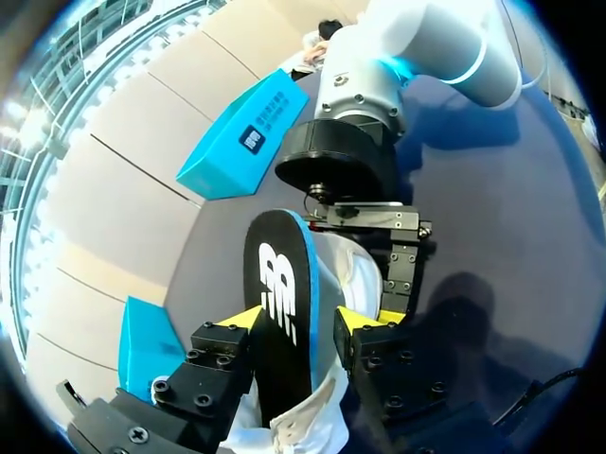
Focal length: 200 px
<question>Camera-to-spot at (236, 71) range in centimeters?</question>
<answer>162.4 cm.</answer>
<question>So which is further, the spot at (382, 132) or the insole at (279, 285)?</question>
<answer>The spot at (382, 132).</answer>
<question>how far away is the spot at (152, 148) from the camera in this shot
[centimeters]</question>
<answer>124.7 cm.</answer>
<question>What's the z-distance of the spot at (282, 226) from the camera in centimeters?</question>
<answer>10.7 cm.</answer>
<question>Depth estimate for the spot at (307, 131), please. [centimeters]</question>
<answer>10.5 cm.</answer>
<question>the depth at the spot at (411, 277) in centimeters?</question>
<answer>12.5 cm.</answer>
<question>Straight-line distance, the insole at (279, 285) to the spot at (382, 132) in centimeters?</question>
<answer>13.1 cm.</answer>
